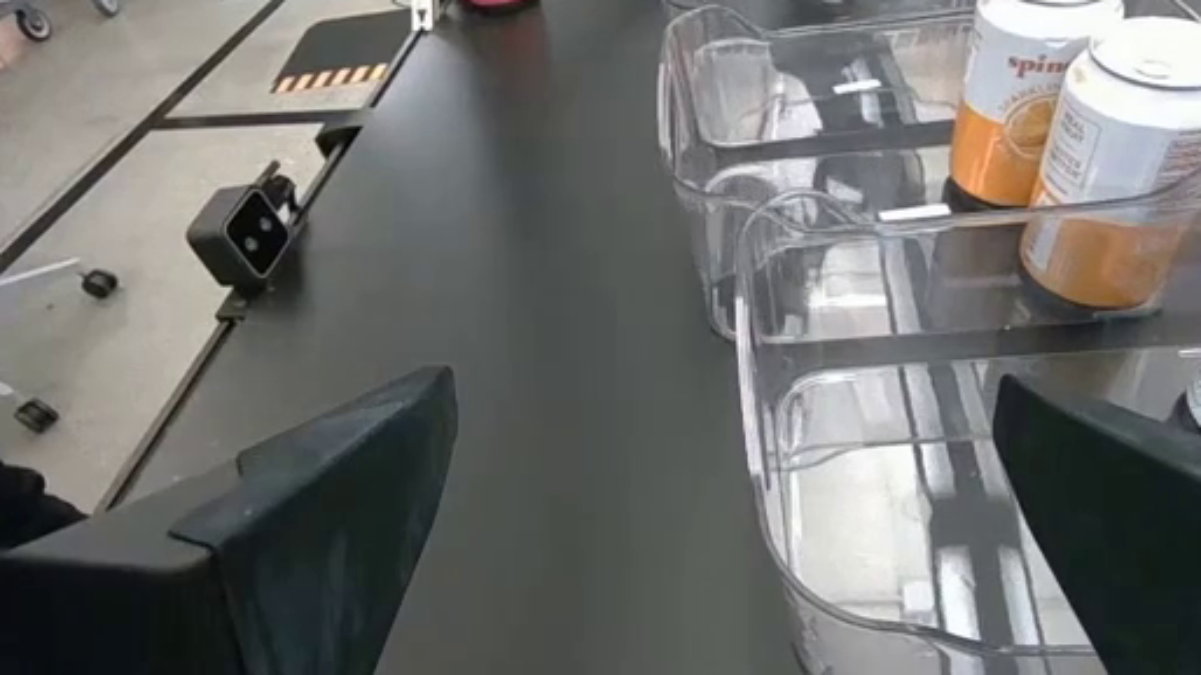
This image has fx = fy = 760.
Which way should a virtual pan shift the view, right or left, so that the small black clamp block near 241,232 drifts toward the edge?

right

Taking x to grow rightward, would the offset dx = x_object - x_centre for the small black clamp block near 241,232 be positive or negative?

negative

